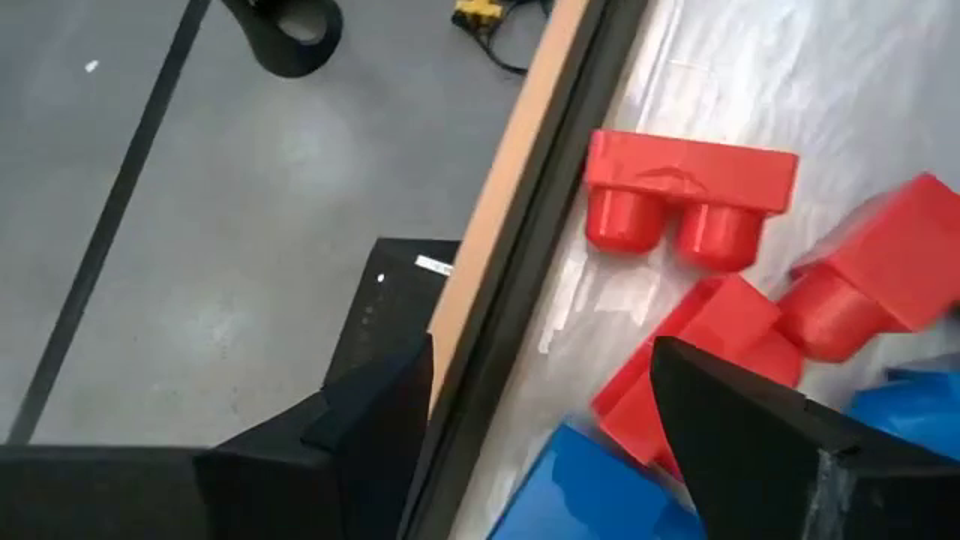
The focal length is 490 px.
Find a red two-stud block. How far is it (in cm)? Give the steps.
Pixel: (689, 189)
Edge pixels: (589, 191), (776, 215)
Apparent size = √((776 - 589)² + (215 - 191)²) = 189 px
Physical size ≈ 6.0 cm
Distance from the camera = focal length · physical size / apparent size = 490 · 6.0 / 189 = 15.6 cm
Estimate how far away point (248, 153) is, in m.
1.25
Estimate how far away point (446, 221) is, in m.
1.10
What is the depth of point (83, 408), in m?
1.26
